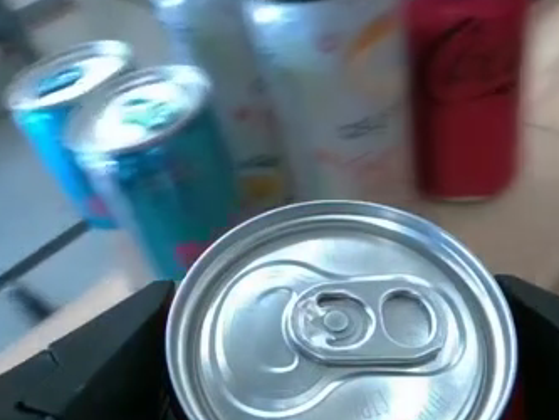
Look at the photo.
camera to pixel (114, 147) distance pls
Approximately 0.186 m
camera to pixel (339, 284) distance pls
Approximately 0.091 m
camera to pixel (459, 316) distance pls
Approximately 0.088 m
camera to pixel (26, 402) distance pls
Approximately 0.061 m
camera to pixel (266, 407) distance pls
Approximately 0.080 m
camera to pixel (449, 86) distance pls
Approximately 0.251 m
